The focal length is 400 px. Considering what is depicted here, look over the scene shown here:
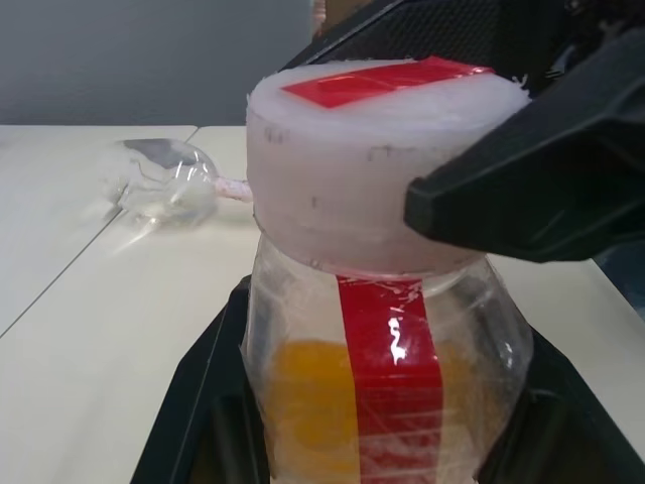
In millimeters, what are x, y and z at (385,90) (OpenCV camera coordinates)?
(10, -24, 63)

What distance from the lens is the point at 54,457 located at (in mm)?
183

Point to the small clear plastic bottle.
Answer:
[388,382]

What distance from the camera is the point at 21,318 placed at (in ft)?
0.85

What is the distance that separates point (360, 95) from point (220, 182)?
0.928 feet

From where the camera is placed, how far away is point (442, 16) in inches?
2.87

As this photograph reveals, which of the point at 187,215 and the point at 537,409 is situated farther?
the point at 187,215

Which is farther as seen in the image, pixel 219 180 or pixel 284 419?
pixel 219 180

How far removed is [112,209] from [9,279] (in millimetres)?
106

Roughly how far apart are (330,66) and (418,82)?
16mm

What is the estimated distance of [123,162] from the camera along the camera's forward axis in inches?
12.88

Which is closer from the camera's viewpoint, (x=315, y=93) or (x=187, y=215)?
(x=315, y=93)

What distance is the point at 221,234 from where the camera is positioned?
0.34 metres

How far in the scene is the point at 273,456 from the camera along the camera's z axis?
63 mm

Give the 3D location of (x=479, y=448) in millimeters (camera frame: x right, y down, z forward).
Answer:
(24, 32, 61)

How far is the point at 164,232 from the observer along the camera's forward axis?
0.34 meters

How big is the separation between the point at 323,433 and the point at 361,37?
6.6 cm

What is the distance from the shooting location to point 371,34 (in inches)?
2.74
